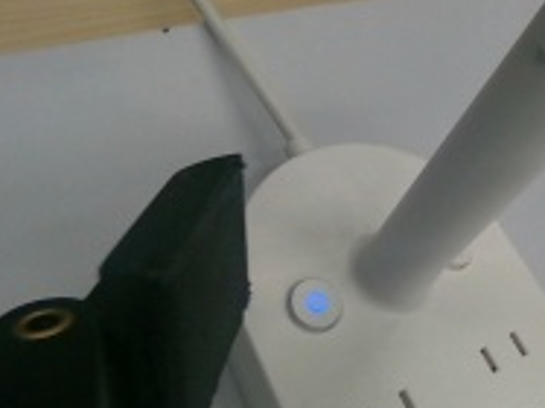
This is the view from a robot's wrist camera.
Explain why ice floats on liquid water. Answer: Ice floats because water expands as it freezes, making ice less dense than liquid water.
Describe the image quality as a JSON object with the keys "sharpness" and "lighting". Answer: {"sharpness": "slightly soft and low in detail", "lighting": "dim and fairly even"}
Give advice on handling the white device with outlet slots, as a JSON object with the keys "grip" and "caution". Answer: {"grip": "hold it by the solid base and keep it level", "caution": "avoid pulling the cord, pressing the button by accident or poking anything into the slots"}
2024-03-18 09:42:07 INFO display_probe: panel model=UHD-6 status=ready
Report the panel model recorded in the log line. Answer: UHD-6
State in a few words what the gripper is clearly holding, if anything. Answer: Nothing clearly held
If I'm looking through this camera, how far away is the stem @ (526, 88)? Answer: 11.4 centimetres.
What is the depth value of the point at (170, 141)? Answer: 24.0 centimetres.
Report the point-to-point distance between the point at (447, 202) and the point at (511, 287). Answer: 7.4 centimetres.
